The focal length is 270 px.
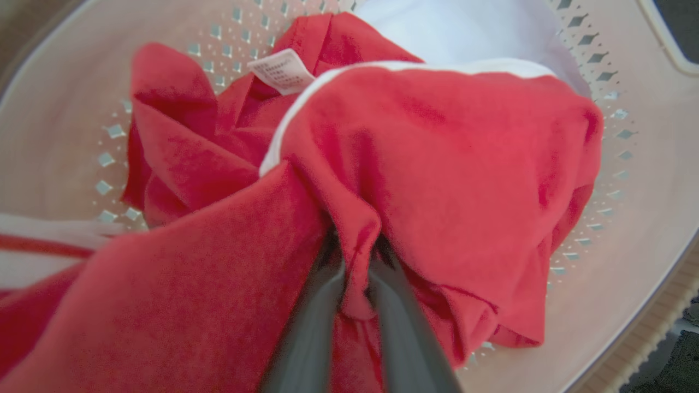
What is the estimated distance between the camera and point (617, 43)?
0.426 feet

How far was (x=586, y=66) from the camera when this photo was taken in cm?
14.7

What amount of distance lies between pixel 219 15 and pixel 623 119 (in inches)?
8.96

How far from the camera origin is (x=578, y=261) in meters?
0.146

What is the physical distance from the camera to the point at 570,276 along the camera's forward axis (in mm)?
143

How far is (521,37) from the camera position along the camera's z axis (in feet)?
0.547

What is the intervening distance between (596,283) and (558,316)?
2.6cm

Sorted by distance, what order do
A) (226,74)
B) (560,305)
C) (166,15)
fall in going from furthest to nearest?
1. (226,74)
2. (560,305)
3. (166,15)

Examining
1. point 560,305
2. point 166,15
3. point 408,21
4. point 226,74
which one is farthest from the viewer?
point 408,21

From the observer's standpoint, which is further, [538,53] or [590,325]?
[538,53]

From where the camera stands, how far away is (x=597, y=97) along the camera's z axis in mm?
151

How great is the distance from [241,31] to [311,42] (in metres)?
0.042

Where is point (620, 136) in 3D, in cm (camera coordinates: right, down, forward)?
(15.9, -4.2, 14.8)

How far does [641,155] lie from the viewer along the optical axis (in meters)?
0.141

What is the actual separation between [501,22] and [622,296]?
6.90 inches

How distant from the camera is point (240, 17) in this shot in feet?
0.453

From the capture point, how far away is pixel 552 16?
146 mm

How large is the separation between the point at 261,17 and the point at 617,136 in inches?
8.58

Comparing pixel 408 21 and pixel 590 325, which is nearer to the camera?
pixel 590 325

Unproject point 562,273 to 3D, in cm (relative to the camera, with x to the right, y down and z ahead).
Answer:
(12.0, 3.8, 14.7)

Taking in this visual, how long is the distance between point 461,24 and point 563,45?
0.217 ft

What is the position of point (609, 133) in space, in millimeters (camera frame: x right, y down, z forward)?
(156, -45, 153)

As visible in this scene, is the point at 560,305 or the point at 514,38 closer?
the point at 560,305
